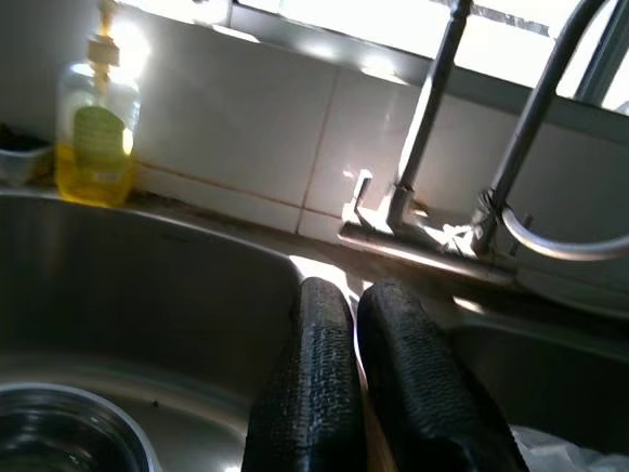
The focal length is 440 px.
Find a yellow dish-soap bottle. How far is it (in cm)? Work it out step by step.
Position in the image: (100, 94)
Edge pixels: (59, 101), (139, 104)
Size in the image = sqrt((139 - 59)**2 + (104 - 101)**2) = 80 px
True size ~ 7.3 cm
Distance from the camera = focal length * true size / size in the image = 440 * 7.3 / 80 = 40.1 cm
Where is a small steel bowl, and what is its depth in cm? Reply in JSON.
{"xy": [56, 454], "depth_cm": 33.9}
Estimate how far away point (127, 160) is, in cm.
44.8
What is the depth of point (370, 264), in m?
0.485
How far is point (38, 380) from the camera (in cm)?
43.9
